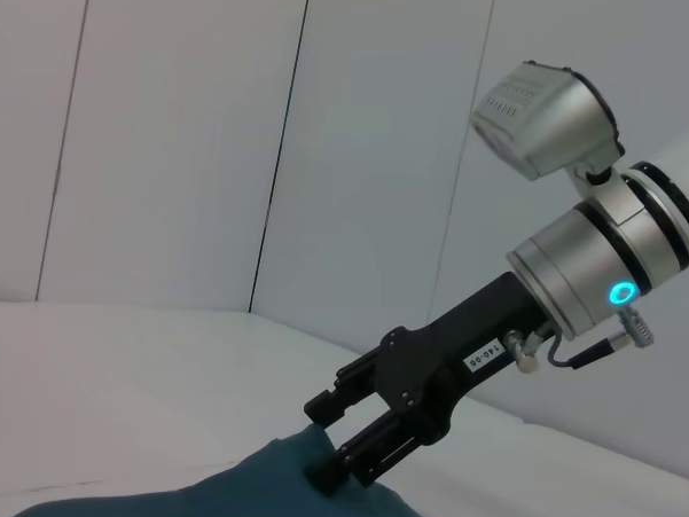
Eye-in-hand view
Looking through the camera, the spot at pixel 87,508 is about 41 centimetres away.
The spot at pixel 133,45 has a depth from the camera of 106 centimetres.
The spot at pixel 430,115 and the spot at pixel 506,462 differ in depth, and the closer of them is the spot at pixel 506,462.
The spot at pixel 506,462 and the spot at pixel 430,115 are 56 centimetres apart.
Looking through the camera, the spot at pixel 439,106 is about 106 centimetres away.
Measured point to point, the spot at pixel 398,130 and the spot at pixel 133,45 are 42 centimetres apart.
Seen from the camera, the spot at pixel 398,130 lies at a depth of 111 centimetres.
